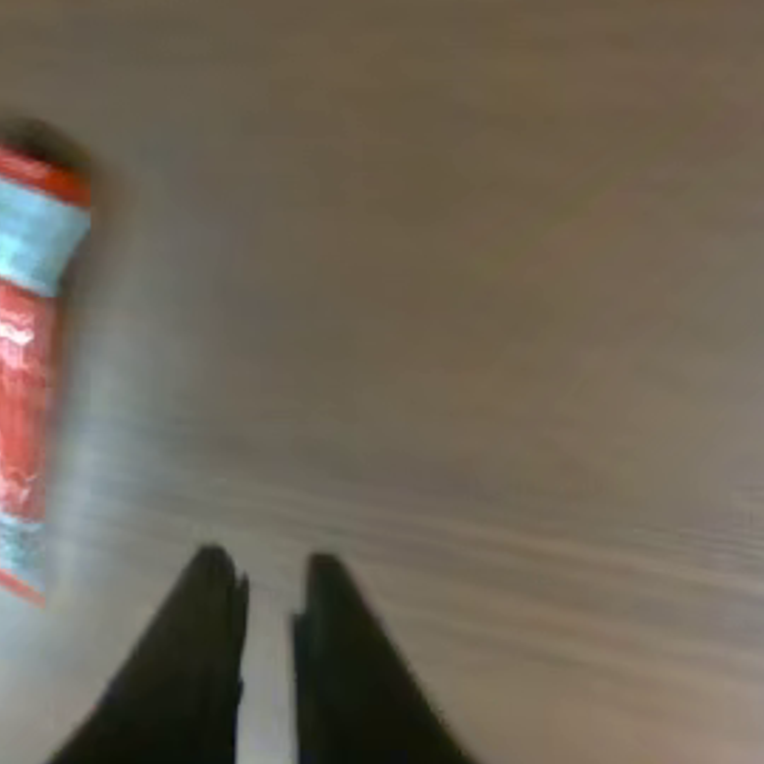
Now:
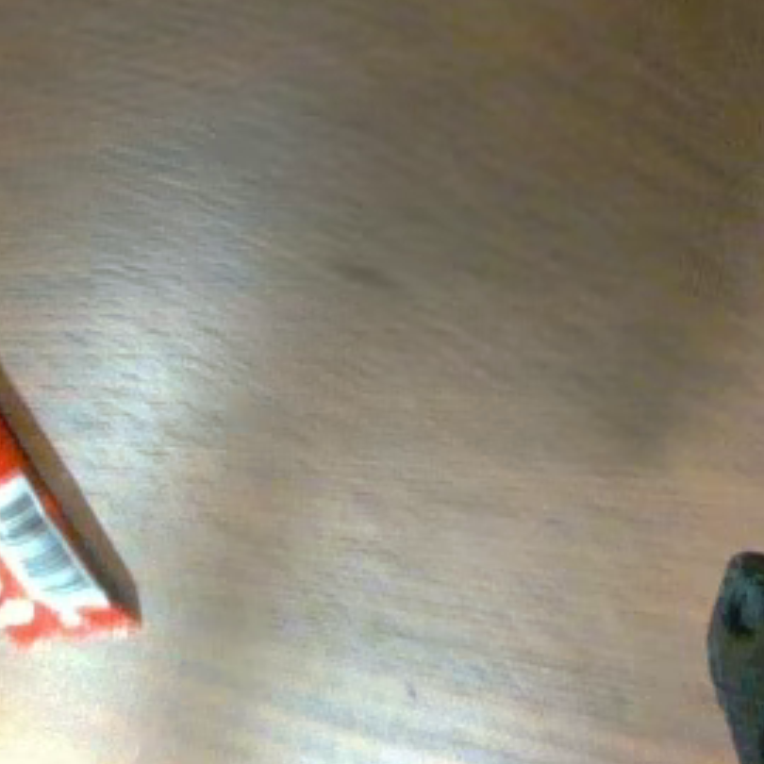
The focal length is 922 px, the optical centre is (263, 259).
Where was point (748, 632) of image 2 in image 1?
on the gripper
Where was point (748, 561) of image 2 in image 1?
on the gripper
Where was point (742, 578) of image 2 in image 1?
on the gripper
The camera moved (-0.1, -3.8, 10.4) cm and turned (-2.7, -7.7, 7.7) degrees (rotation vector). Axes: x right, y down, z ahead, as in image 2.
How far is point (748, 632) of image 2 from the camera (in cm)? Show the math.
Match in image 1: it moves with the camera, so can't triangulate
Estimated depth ≈ 8.8 cm
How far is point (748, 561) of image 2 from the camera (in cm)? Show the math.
Match in image 1: it moves with the camera, so can't triangulate
Estimated depth ≈ 9.0 cm
